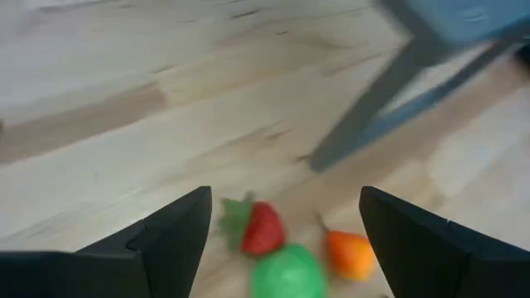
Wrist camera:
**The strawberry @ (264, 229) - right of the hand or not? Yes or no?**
No

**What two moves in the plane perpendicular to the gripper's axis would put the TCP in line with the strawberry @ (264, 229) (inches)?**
0.5 inches left / 1.7 inches down

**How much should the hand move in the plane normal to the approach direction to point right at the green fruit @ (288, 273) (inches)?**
0.1 inches right / 2.6 inches down

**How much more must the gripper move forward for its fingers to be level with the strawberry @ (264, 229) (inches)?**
Roughly 1.5 inches

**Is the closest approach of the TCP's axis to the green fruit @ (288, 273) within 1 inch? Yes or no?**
No

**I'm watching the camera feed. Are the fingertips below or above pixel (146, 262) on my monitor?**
Above

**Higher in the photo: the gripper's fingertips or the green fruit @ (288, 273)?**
The gripper's fingertips

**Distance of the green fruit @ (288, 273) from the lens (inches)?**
Roughly 6.2 inches

